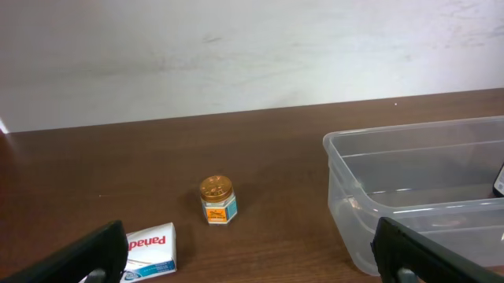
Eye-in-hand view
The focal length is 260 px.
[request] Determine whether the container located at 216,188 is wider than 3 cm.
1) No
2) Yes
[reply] 2) Yes
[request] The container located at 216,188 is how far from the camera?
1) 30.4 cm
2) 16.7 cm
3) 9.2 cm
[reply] 1) 30.4 cm
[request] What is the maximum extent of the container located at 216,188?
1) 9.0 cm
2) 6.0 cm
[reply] 2) 6.0 cm
